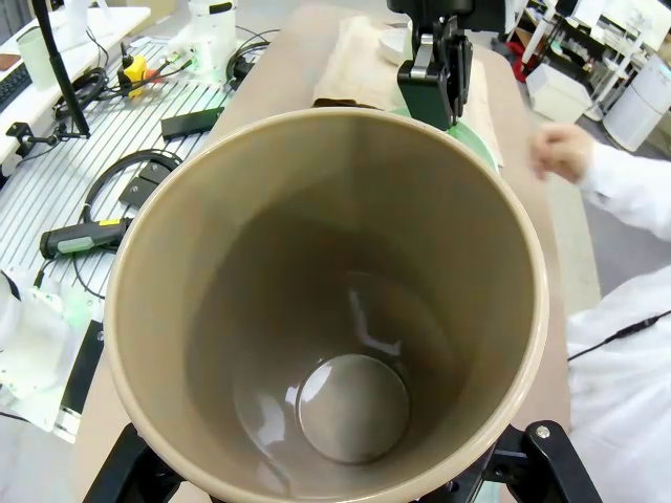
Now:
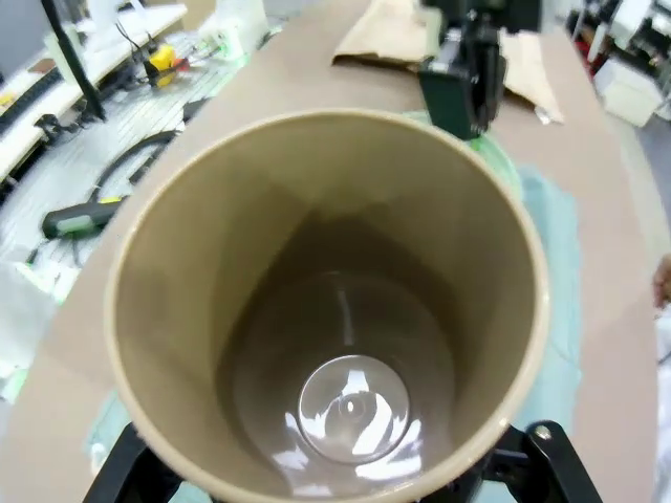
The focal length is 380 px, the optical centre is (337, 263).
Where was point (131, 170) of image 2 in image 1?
[119, 188]
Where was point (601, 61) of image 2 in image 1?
[535, 63]
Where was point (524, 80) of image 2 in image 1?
[473, 124]
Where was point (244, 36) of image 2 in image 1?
[216, 51]
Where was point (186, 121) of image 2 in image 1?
[165, 138]
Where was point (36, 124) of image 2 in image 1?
[8, 132]
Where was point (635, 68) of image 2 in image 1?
[568, 73]
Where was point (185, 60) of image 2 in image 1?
[157, 72]
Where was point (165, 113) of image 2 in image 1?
[140, 128]
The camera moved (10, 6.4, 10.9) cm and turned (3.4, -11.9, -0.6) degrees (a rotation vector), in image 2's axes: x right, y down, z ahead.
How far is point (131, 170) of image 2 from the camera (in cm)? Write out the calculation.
Match in image 1: (119, 188)
Lens distortion: too large to triangulate
Estimated depth ~ 62.0 cm
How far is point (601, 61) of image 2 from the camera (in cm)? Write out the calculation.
Match in image 1: (535, 63)
Lens distortion: too large to triangulate
Estimated depth ~ 202.2 cm
